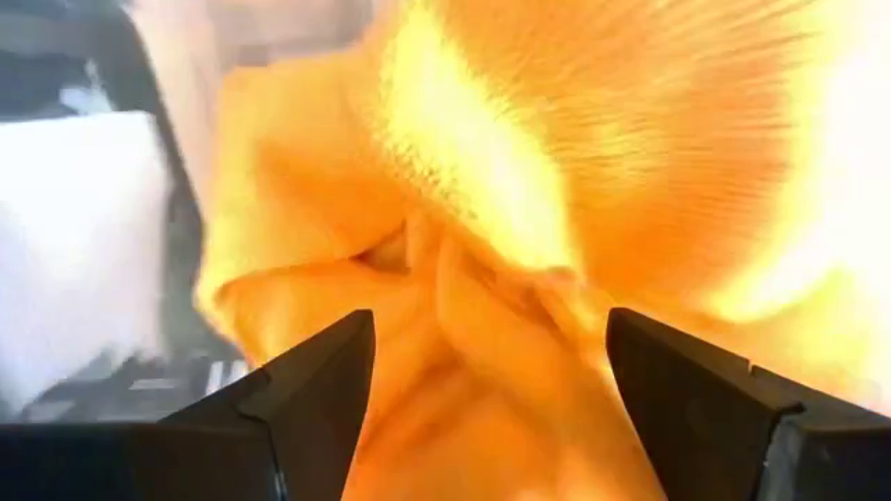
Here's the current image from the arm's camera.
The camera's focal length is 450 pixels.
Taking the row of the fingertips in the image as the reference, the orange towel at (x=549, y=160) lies above it.
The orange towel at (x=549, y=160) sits 4.6 centimeters from the gripper's fingertips.
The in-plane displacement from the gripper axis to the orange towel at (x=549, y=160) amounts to 1.5 centimeters to the right and 3.6 centimeters up.
